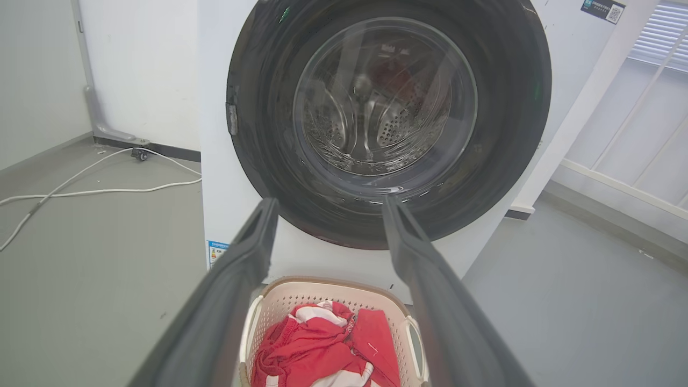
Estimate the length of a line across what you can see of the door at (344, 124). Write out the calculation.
Actual size ≈ 48.7 cm
Endpoints: (228, 124), (544, 124)
Size in the image = 544 - 228 = 316 px
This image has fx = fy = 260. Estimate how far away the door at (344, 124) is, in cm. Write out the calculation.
Depth = focal length · actual size / size in the image = 260 · 48.7 / 316 = 40.1 cm
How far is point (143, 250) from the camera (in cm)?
70.3
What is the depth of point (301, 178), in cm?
47.9
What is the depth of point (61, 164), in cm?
93.6
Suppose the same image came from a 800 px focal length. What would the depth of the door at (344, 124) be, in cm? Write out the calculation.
Depth = focal length · actual size / size in the image = 800 · 48.7 / 316 = 123.3 cm
